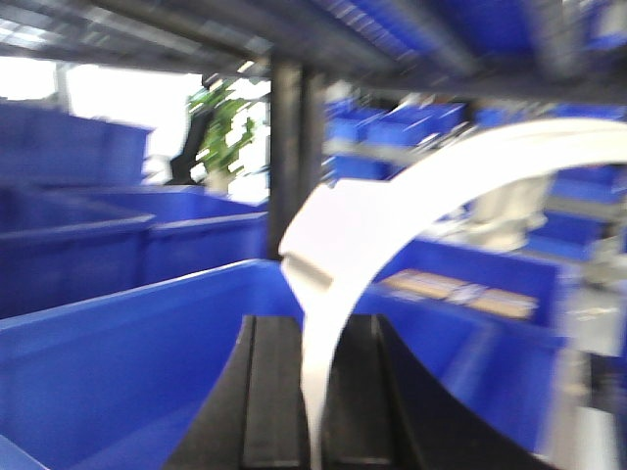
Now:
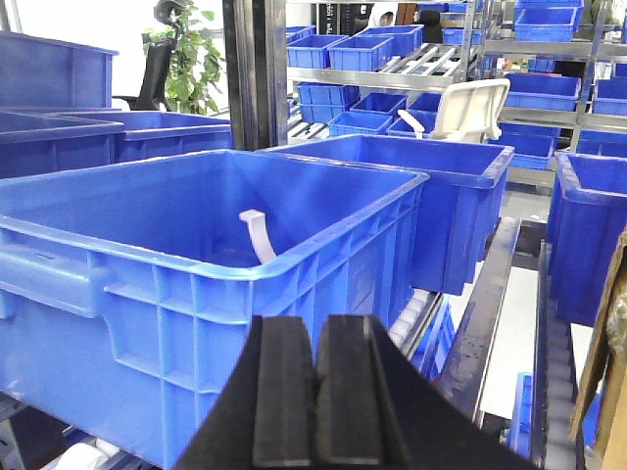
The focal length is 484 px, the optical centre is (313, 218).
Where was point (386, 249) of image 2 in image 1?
hidden
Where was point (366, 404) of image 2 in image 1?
on the gripper
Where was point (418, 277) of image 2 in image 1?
hidden
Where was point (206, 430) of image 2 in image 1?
on the gripper
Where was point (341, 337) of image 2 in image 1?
on the gripper
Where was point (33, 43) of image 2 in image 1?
[74, 117]
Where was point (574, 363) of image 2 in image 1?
out of view
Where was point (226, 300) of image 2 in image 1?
out of view
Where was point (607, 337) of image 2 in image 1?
out of view
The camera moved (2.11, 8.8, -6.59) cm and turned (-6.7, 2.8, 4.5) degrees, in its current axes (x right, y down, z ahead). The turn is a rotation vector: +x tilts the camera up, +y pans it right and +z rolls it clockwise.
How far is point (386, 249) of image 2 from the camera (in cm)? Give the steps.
Match in image 1: hidden, so can't triangulate
Estimated depth ≈ 48.2 cm
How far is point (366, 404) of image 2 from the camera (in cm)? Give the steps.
Match in image 1: it moves with the camera, so can't triangulate
Estimated depth ≈ 8.5 cm
